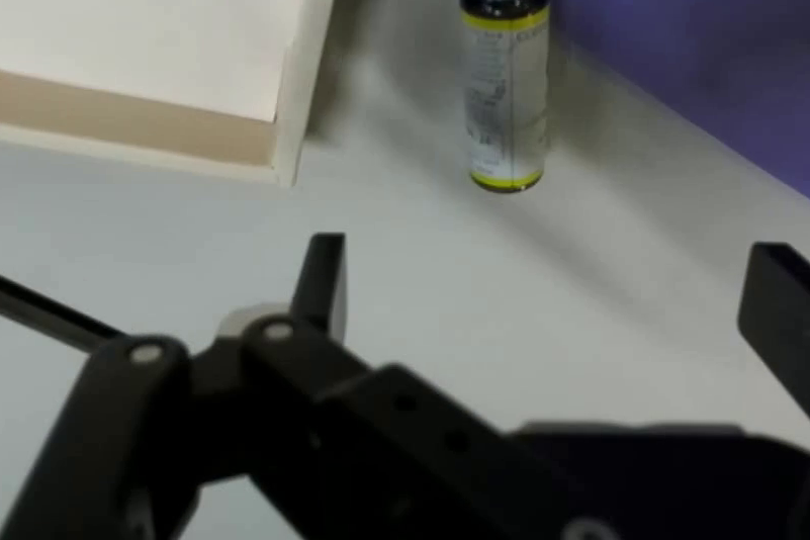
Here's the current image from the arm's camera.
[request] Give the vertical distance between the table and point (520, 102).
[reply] Roughly 2.3 cm.
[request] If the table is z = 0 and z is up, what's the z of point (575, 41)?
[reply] Roughly 0.0 cm.
